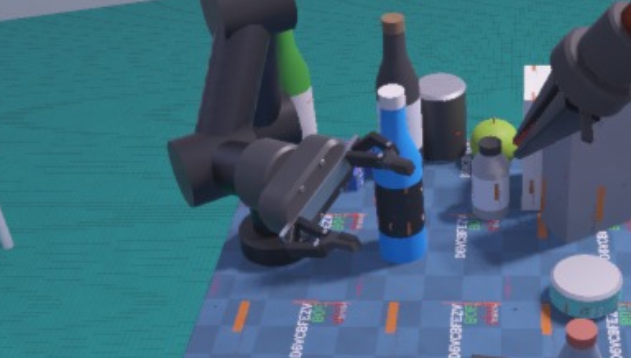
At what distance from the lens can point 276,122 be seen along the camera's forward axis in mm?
1191

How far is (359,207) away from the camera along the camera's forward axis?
1372 millimetres

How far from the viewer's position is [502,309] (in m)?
1.167

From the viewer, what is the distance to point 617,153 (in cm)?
120.7

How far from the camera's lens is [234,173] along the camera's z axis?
101.9 cm

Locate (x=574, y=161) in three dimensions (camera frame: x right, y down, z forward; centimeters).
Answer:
(31.1, -2.2, 118.5)

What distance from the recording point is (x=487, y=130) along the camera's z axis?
138.4cm

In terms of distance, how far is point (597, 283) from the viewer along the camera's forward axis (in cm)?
113.3

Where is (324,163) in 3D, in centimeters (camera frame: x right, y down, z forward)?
(0.9, -1.5, 96.8)

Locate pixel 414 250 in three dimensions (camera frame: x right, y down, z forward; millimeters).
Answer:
(125, 90, 1253)

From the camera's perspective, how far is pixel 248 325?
1.197 m

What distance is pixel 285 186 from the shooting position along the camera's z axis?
0.956 m
